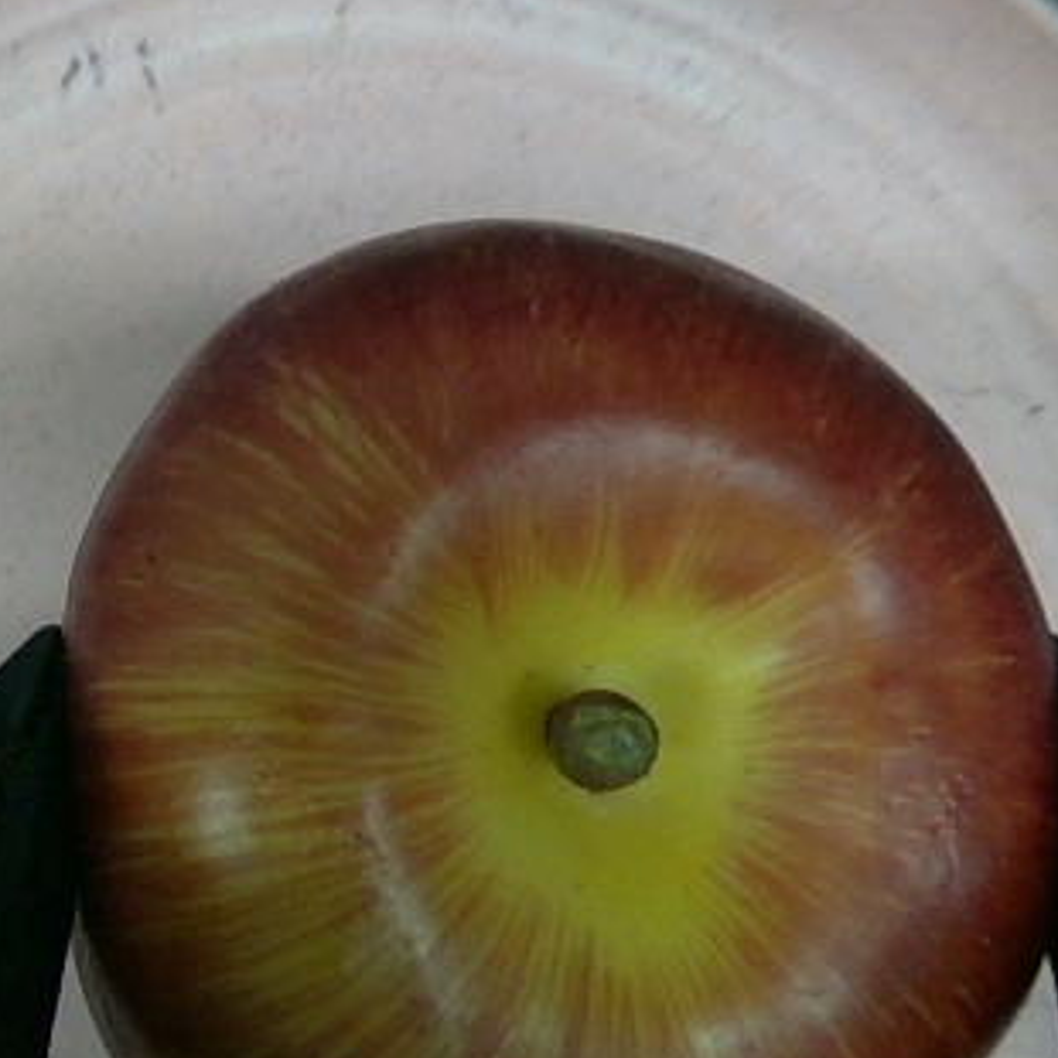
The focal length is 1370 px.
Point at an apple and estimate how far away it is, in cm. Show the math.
Pixel: (564, 650)
Edges: (73, 730), (1056, 730)
Apparent size = 1056 - 73 = 983 px
Real size ≈ 6.4 cm
Distance from the camera = focal length · real size / apparent size = 1370 · 6.4 / 983 = 8.9 cm
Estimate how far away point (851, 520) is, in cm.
8.8
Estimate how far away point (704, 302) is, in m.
0.094
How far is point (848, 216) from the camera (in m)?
0.183
